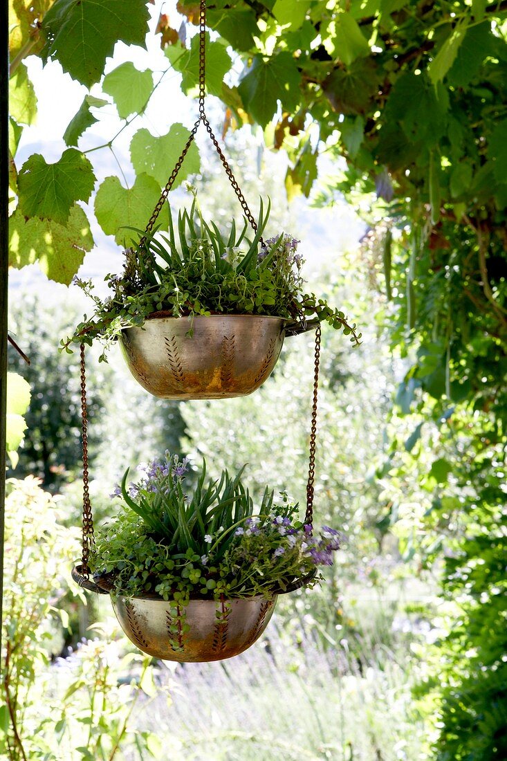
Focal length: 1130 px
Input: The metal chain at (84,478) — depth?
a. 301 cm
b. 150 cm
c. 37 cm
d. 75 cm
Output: b.
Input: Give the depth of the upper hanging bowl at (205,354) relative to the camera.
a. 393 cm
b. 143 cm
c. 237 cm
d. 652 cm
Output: b.
